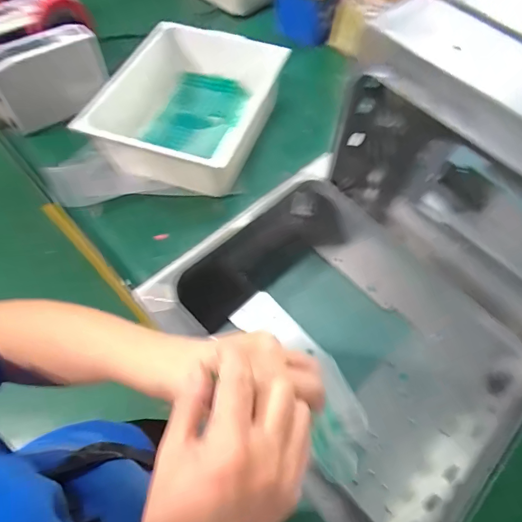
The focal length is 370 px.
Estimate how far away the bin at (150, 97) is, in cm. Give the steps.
Endpoints: (68, 123), (239, 174)
Physical size ≈ 37.0 cm
Size in pixels = sqrt((239 - 68)^2 + (174 - 123)^2) = 178 px
Distance from the camera = focal length * physical size / size in pixels = 370 * 37.0 / 178 = 76.9 cm
